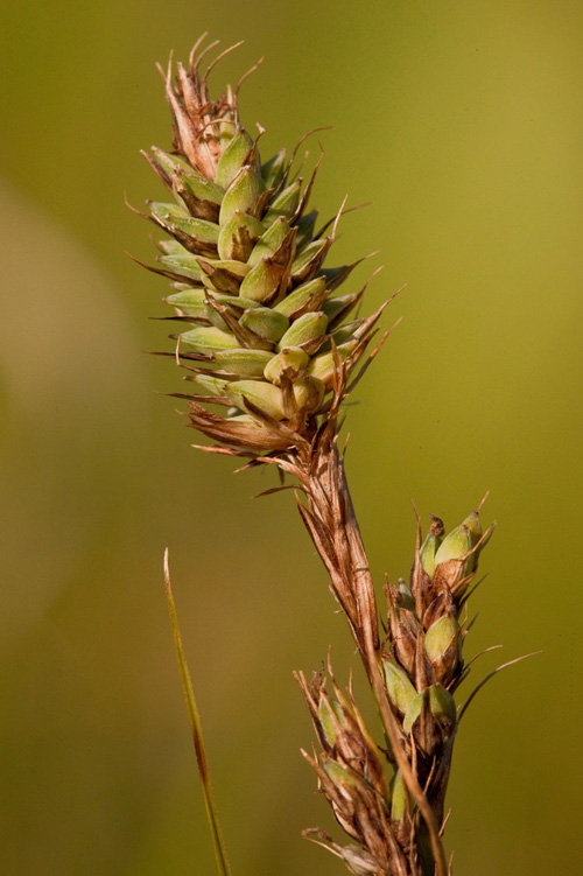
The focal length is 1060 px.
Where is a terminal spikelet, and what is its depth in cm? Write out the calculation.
Pixel: (248, 275)
Edge pixels: (192, 51), (290, 447)
Size in the image = sqrt((290 - 192)^2 + (447 - 51)^2) = 408 px
Actual size ≈ 2.1 cm
Distance from the camera = focal length * actual size / size in the image = 1060 * 2.1 / 408 = 5.5 cm
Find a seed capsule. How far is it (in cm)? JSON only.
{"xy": [241, 194], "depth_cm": 5.3}
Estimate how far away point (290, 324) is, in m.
0.054
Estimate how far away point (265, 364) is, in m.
0.053
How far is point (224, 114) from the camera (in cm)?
5.8
